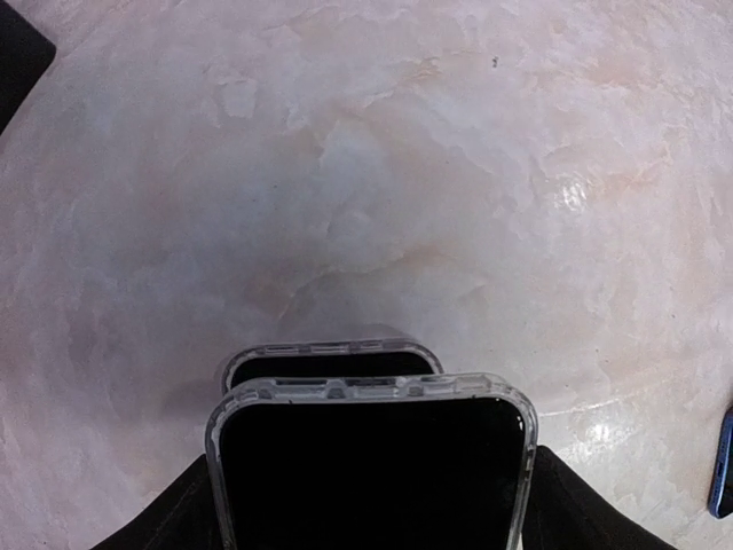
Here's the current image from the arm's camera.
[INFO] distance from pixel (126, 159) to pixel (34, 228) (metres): 0.056
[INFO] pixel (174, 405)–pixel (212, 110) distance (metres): 0.113
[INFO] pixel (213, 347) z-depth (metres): 0.138
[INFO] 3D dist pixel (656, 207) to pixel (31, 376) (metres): 0.290
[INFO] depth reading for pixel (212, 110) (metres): 0.140
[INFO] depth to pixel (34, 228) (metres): 0.134
